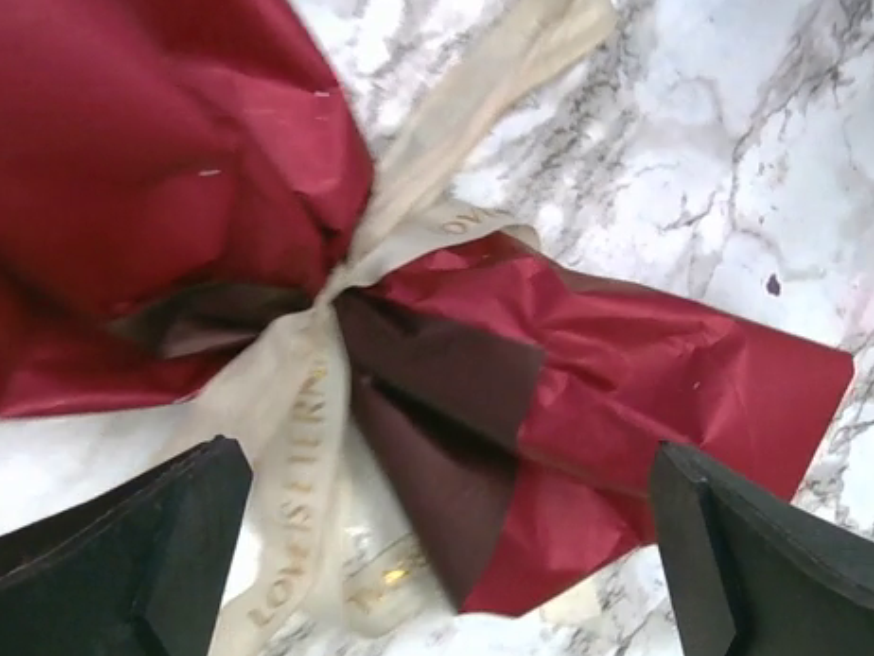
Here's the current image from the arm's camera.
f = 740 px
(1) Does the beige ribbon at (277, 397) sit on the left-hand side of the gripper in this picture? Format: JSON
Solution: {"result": true}
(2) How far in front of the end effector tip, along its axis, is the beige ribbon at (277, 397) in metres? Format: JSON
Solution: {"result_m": 0.055}
